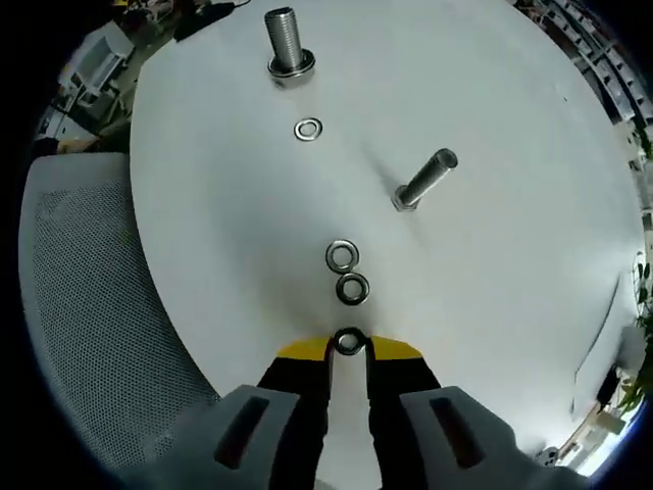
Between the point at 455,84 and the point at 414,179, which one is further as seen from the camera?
the point at 455,84

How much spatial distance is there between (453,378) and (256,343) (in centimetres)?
14.2

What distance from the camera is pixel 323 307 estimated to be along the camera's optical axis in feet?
0.406

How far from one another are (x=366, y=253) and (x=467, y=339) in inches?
3.79

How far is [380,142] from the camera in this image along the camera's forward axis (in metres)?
0.130

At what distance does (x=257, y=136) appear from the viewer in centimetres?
13.0

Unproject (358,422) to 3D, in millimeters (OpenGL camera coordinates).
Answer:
(12, -131, -118)

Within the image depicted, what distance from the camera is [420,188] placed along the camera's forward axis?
0.096 metres

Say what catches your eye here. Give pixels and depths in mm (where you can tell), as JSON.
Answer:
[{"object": "steel washer", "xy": [349, 342], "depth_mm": 122}, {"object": "thin threaded stud", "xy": [425, 179], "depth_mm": 85}, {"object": "thick threaded stud", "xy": [288, 38]}, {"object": "single washer", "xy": [307, 130], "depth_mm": 130}, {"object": "white table", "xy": [490, 92], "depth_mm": 134}, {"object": "grey mesh chair", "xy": [92, 307]}]

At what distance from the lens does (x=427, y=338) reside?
0.401 ft

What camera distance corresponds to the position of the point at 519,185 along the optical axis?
0.129 meters

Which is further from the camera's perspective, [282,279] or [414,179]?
[282,279]

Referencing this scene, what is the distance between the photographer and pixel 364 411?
11.9 cm

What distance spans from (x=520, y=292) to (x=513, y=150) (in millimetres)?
121

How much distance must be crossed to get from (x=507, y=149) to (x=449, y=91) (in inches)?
2.78

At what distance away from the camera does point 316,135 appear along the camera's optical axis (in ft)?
0.425

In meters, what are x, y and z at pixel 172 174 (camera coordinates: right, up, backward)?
(-0.138, 0.057, -0.129)
